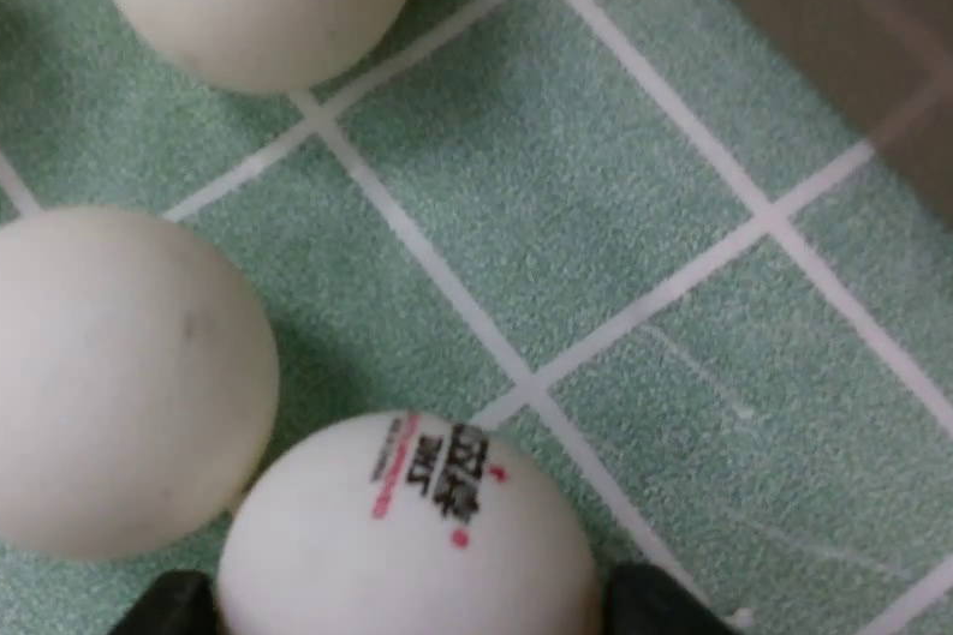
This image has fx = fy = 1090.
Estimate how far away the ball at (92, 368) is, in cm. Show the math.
True span: about 3.8 cm
Edge pixels: (92, 207), (92, 559)
Apparent span = 559 - 207 = 352 px
Depth = focal length * true span / apparent span = 1090 * 3.8 / 352 = 11.8 cm
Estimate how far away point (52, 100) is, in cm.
15.1
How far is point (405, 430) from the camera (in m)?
0.111
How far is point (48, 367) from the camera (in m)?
0.107
